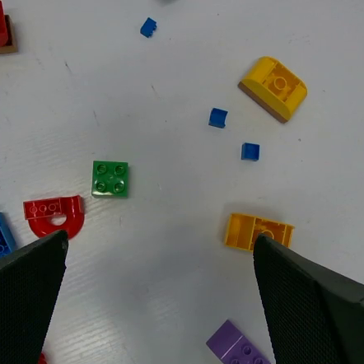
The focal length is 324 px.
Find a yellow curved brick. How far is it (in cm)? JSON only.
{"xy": [273, 86], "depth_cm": 31.2}
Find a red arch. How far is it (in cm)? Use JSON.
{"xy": [53, 216], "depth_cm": 28.9}
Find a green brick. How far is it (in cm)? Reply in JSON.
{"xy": [110, 179], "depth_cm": 29.1}
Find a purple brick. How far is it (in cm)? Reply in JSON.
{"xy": [239, 354], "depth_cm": 29.5}
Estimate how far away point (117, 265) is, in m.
0.304
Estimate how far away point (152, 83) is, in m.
0.324
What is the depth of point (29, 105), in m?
0.304
